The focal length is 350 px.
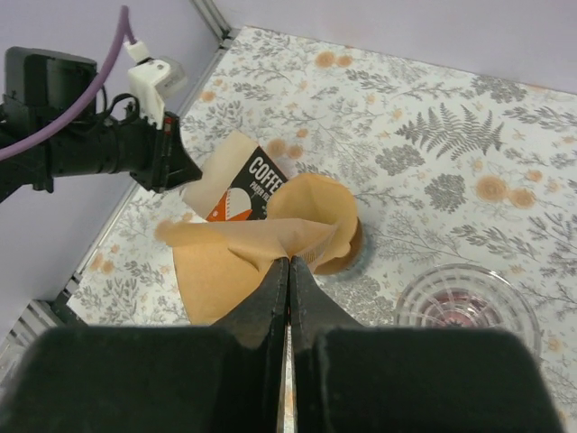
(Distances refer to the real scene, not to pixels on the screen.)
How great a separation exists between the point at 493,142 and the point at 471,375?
58.4 cm

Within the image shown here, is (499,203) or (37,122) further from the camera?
(499,203)

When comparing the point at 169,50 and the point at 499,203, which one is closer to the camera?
the point at 499,203

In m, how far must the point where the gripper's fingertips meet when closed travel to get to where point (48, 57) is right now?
0.312

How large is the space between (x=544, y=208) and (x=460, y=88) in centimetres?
23.0

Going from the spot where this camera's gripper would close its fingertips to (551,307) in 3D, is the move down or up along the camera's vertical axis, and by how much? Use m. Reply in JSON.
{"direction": "down", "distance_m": 0.089}

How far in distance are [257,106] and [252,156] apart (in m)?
0.235

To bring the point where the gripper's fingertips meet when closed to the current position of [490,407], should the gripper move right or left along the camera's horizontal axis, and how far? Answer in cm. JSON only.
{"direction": "right", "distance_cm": 1.8}

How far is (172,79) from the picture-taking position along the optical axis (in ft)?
1.230

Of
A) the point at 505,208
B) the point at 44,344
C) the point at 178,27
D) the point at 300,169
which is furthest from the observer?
the point at 178,27

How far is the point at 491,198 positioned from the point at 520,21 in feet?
0.765

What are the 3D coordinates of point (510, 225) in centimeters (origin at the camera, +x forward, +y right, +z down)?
(48.0, 30.0, 0.7)

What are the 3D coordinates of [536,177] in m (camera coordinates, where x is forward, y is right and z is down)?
(0.488, 0.342, -0.060)

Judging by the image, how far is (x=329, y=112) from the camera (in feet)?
2.091

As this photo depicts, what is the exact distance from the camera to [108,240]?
0.717 m

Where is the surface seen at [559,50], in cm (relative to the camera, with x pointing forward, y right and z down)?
(46.5, 35.6, -22.5)

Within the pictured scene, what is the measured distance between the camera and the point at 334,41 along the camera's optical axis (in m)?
0.683

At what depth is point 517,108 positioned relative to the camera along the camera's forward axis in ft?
1.730

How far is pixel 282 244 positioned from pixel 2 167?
28.8 centimetres

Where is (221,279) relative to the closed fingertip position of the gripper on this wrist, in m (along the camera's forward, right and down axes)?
(0.005, -0.029, 0.006)

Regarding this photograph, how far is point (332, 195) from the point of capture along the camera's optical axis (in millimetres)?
402

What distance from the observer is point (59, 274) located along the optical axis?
0.761m

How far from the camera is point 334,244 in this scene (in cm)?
37.6

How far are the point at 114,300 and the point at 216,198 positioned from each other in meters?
0.335

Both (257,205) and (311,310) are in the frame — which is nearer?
(311,310)

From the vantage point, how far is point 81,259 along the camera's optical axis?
0.759m

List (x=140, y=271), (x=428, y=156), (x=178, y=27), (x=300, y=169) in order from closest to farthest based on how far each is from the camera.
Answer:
(x=428, y=156), (x=300, y=169), (x=140, y=271), (x=178, y=27)
